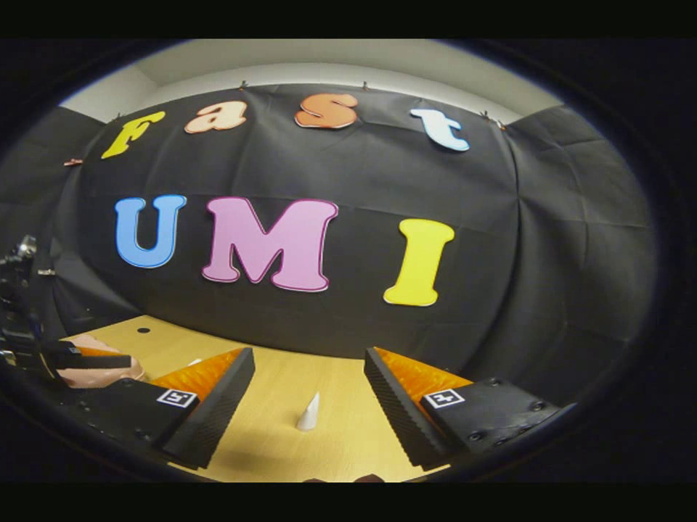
**Please compare the tube located at [308, 413] and point [348, 364] and say which is nearer to the camera. Tell me briefly.**
The tube located at [308, 413], it seems.

**Taking depth into account, what's the distance between the tube located at [308, 413] and point [300, 430]? Round it. Tell me briefly.**
0.09 metres or so.

**How far from the camera would you say point [282, 404] is? Round it. Tell me briefly.**
Its depth is about 0.41 metres.

**What's the depth of point [300, 430] in this frame? Round it. Tell me briefly.**
I'd say 0.32 metres.

**Depth reading at point [472, 230]? Round it. Tell me briefly.**
About 0.60 metres.

**Does point [261, 160] or point [193, 394] sit farther from the camera? Tell me briefly.**
Point [261, 160] is the more distant one.

**How long would a straight line from point [348, 364] to point [193, 394] be? Round it. Tell me briefly.**
Estimated: 0.68 metres.

**Give me the depth of point [335, 210]. Round it. Tell me briefly.**
I'd say 0.57 metres.

